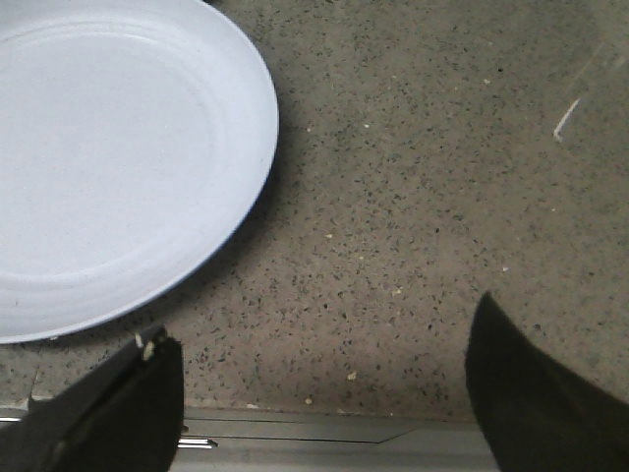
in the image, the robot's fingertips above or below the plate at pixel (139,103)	below
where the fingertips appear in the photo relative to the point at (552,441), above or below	above
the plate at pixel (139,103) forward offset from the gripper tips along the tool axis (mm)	198
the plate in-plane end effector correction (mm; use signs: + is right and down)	[-107, -36]
